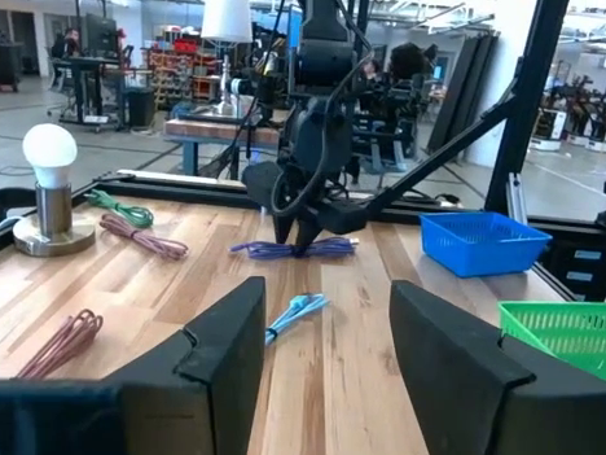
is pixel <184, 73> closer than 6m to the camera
yep
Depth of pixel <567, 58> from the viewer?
~4.39m
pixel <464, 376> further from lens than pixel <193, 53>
nope
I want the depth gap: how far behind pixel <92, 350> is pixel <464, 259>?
~0.20m
